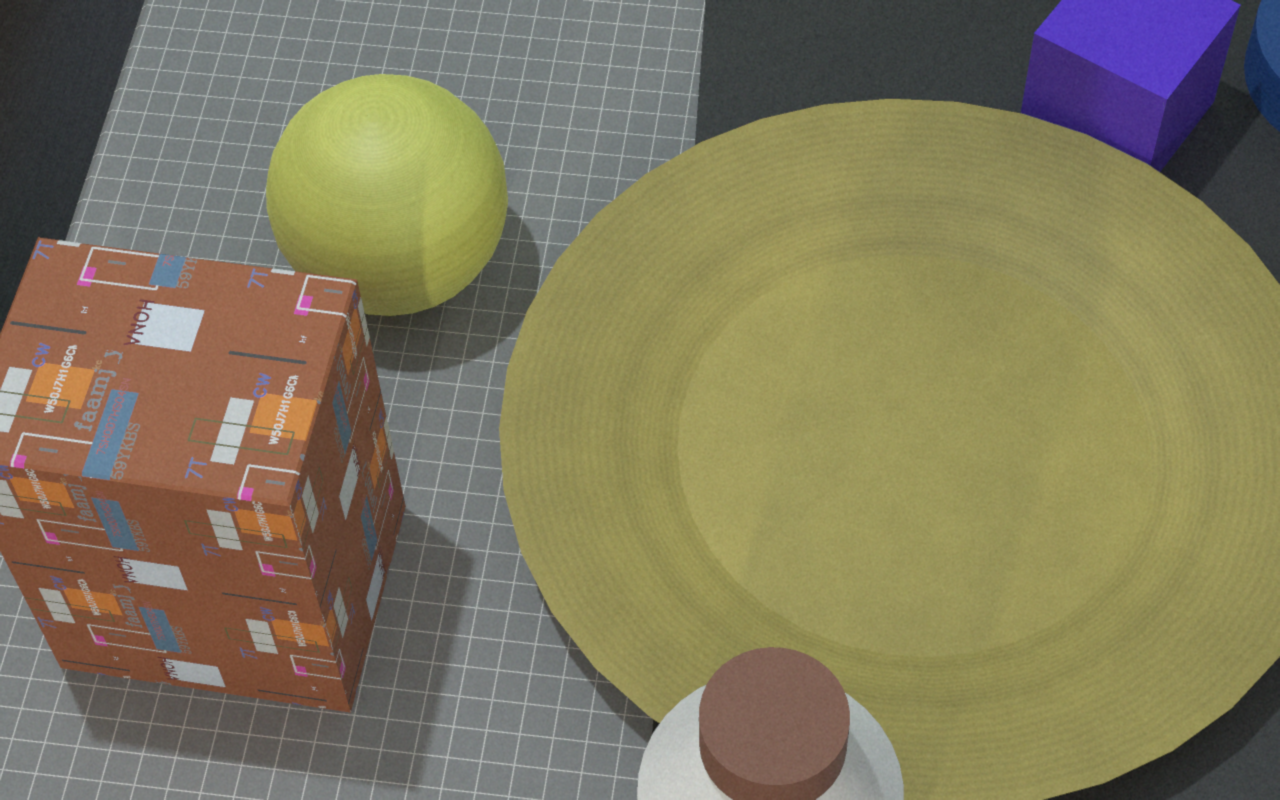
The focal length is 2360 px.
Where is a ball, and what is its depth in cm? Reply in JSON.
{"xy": [388, 191], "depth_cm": 62.1}
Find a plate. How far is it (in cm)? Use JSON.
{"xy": [913, 438], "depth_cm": 63.9}
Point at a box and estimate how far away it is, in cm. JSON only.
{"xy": [196, 471], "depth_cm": 52.1}
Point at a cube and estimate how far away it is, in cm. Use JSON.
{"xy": [1130, 70], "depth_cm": 65.7}
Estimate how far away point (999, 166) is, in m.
0.677
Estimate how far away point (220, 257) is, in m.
0.686
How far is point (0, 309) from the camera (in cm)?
141.5
